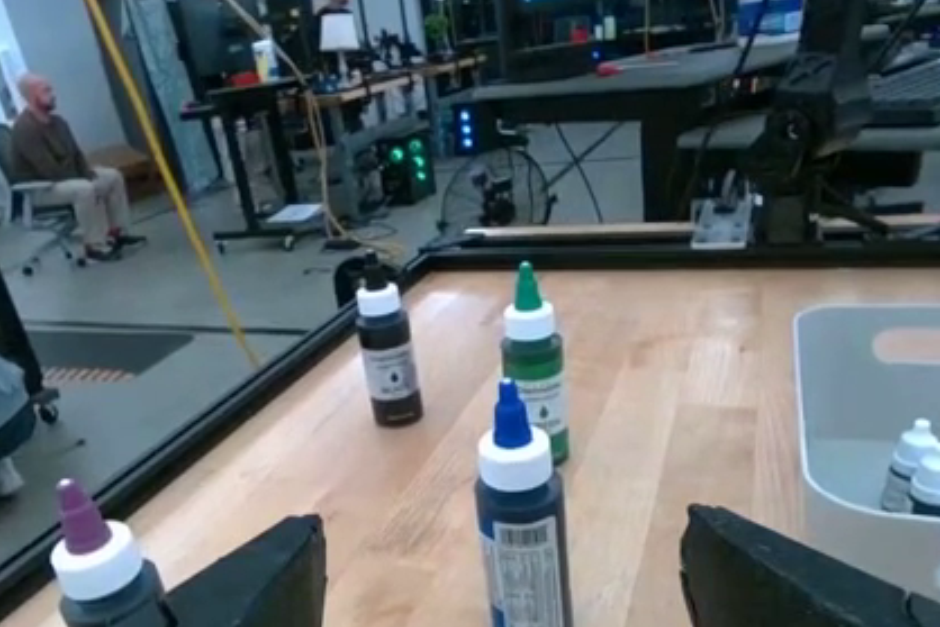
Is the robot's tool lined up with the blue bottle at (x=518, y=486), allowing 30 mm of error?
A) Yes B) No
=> B)
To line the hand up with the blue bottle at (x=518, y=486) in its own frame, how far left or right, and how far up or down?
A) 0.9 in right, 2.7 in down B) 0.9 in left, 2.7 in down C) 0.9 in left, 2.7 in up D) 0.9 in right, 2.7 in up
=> A)
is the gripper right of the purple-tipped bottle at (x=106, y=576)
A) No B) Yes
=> B)
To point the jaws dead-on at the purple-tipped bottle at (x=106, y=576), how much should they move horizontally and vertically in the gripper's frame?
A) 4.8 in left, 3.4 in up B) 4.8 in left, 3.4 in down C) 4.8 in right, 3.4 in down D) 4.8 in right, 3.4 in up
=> B)
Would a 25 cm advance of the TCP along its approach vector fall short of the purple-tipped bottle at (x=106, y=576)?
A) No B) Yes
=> A)
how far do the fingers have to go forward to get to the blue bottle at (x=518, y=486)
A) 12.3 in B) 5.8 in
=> B)
